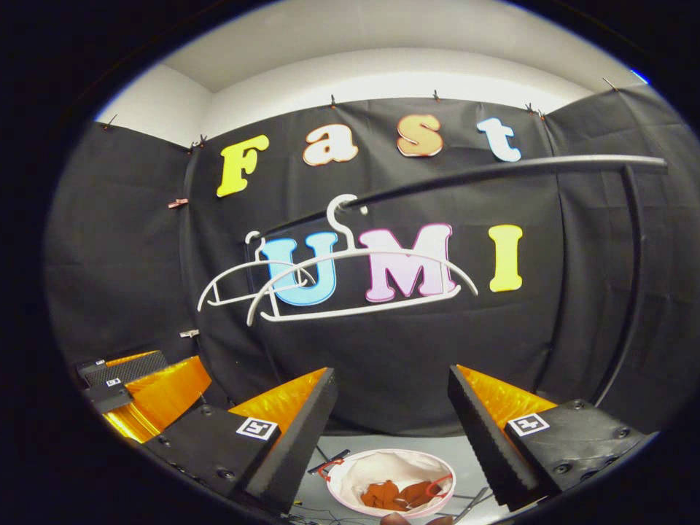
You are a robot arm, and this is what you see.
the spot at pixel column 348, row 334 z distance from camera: 0.91 m
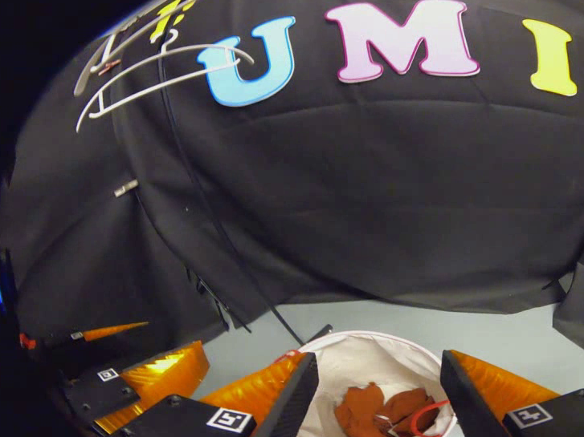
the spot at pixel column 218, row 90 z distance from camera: 0.69 m
